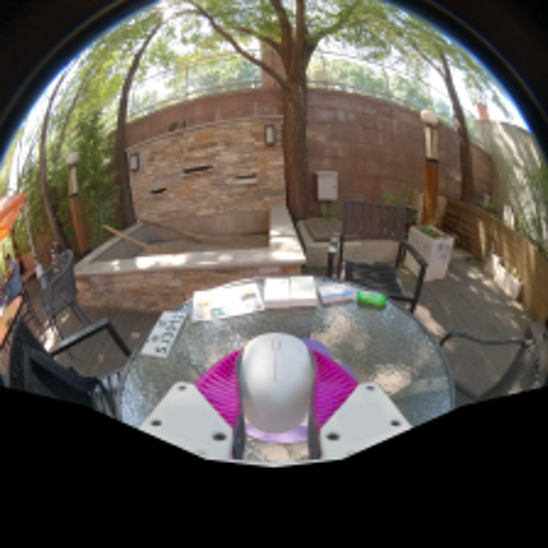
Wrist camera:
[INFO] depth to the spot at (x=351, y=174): 121.8 in
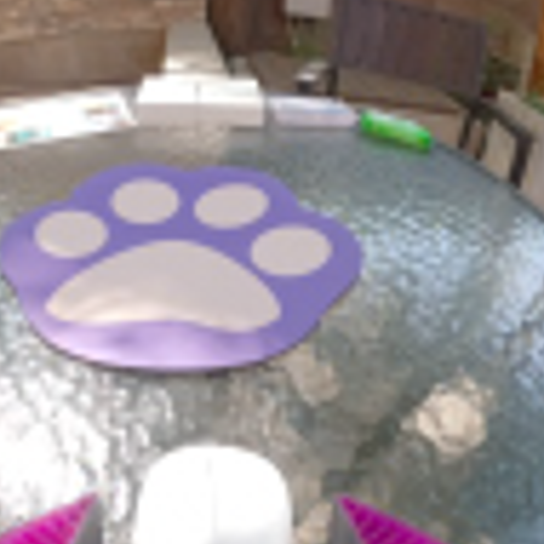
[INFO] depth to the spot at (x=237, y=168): 19.1 in
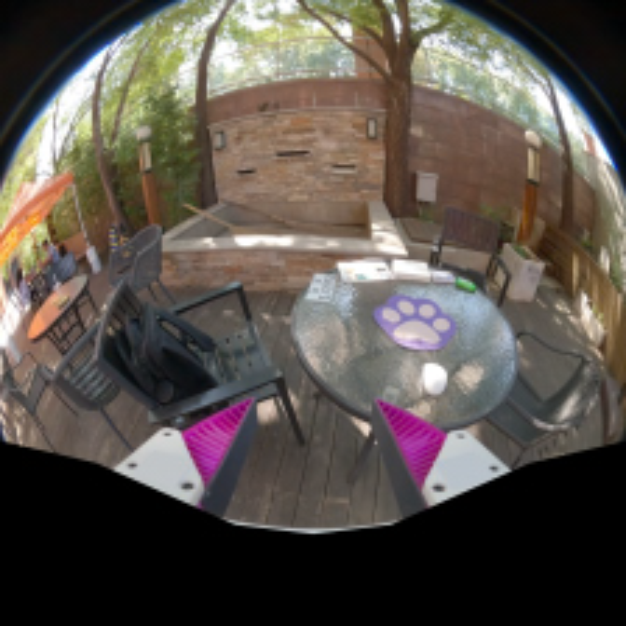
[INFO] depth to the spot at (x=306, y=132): 106.6 in
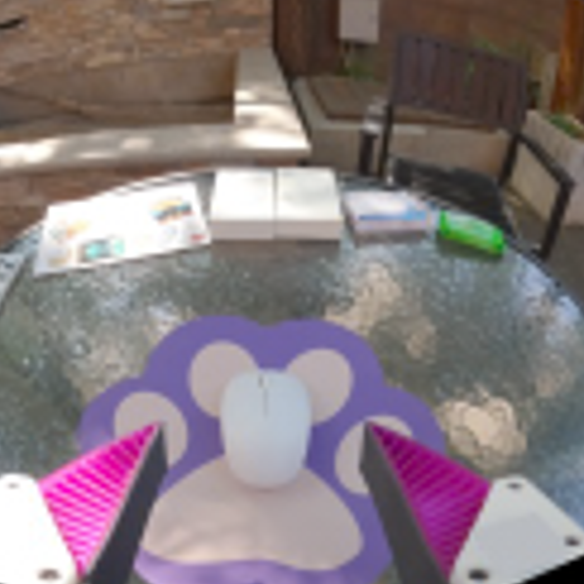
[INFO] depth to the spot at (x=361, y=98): 95.2 in
